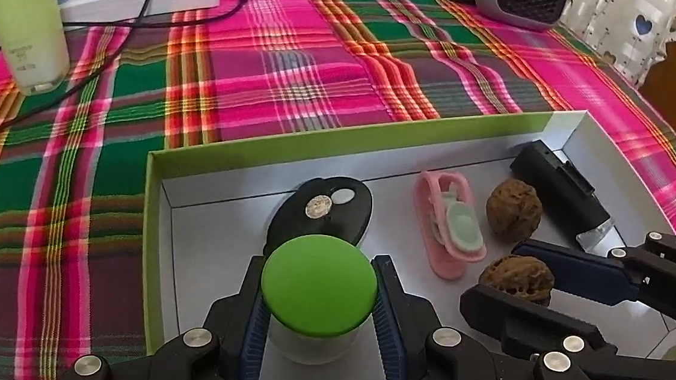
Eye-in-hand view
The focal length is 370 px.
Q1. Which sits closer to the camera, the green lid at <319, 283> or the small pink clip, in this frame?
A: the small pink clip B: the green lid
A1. B

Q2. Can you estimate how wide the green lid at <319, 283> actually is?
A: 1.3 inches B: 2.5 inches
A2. A

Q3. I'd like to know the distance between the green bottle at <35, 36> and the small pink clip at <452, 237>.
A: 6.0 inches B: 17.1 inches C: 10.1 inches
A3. C

